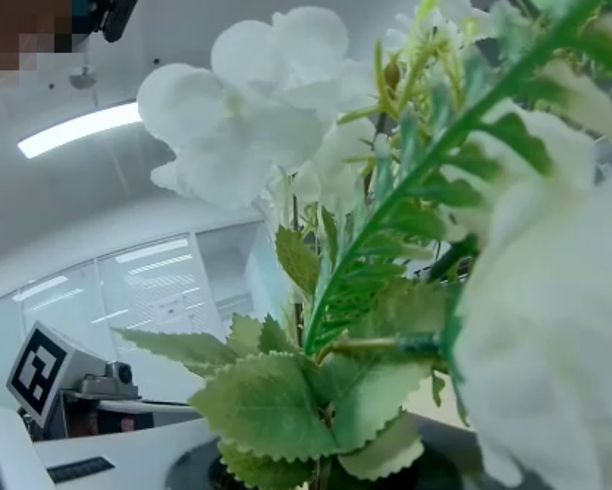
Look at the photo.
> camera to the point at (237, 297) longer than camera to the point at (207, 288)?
Yes
